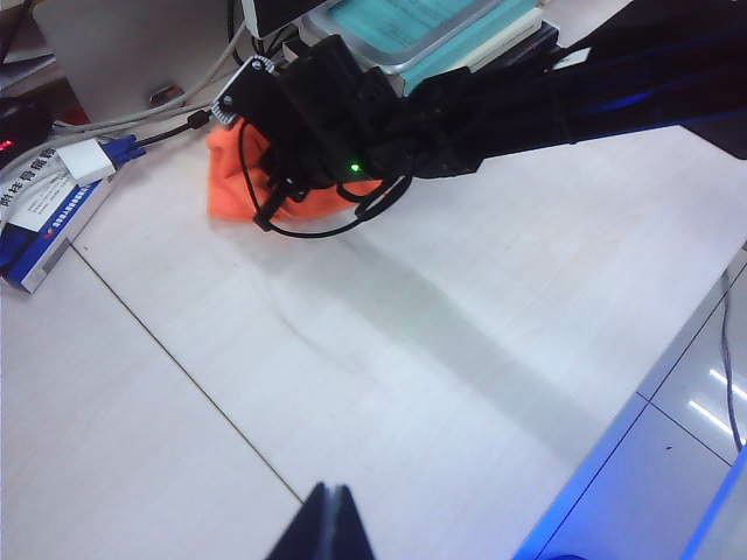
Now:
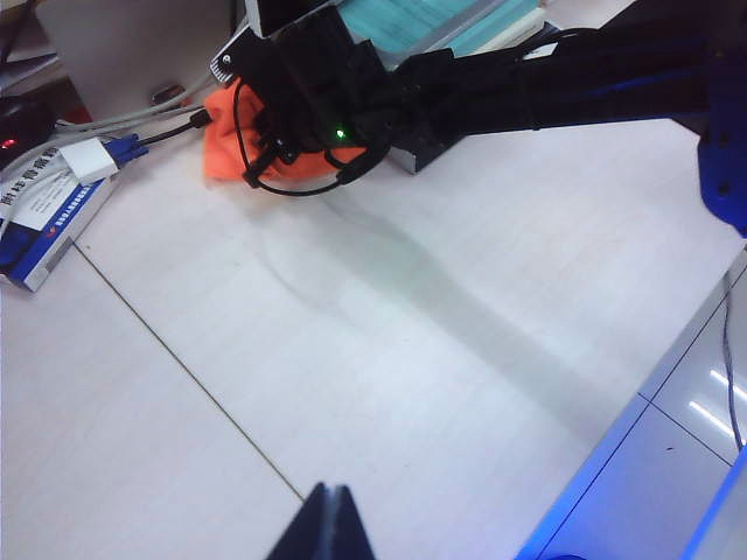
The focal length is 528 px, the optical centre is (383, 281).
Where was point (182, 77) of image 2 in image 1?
[181, 78]
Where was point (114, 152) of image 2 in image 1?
[112, 153]
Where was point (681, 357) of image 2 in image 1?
[680, 356]
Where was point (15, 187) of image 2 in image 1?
[12, 188]
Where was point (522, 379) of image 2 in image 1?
[519, 379]
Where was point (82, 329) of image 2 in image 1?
[80, 330]
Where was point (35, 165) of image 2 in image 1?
[32, 166]
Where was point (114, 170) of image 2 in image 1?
[112, 171]
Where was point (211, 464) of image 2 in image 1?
[209, 465]
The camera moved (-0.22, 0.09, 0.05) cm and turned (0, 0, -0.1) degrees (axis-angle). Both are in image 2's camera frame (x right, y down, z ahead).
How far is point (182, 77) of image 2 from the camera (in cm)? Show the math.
Same point in image 1: (181, 78)
Lens distortion: small
Corrected for the turn = (181, 78) rotated by (0, 0, 0.1) degrees = (181, 78)
Disparity in x = 181 - 182 = -1 px, too small to triangulate
Depth ~ 63.6 cm
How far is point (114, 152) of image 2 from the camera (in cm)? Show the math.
Same point in image 1: (112, 153)
Lens distortion: small
Corrected for the turn = (112, 153) rotated by (0, 0, 0.1) degrees = (112, 153)
Disparity in x = 112 - 114 = -2 px, too small to triangulate
Depth ~ 55.9 cm
